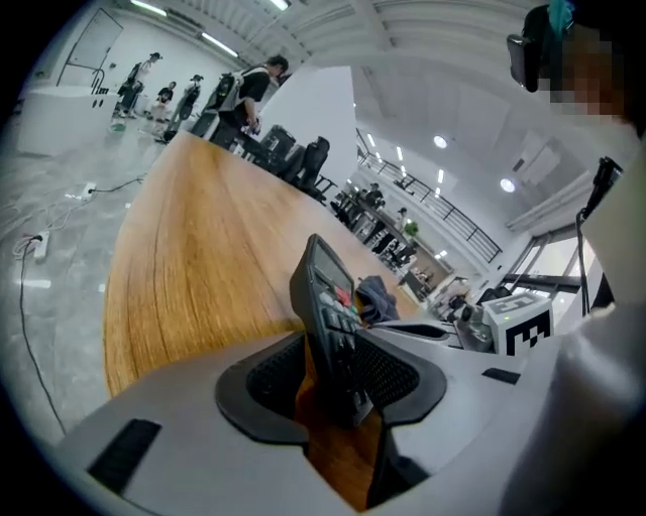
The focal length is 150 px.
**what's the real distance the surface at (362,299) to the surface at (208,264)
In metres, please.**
It's about 0.256 metres.

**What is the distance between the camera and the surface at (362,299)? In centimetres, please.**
The camera is 28.7 centimetres from the surface at (362,299).

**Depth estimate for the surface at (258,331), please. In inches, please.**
The surface at (258,331) sits about 4.4 inches away.

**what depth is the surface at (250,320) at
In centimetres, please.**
About 11.4 centimetres from the camera.

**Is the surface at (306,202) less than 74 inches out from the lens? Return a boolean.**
True

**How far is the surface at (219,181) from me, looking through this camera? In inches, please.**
That's 10.3 inches.

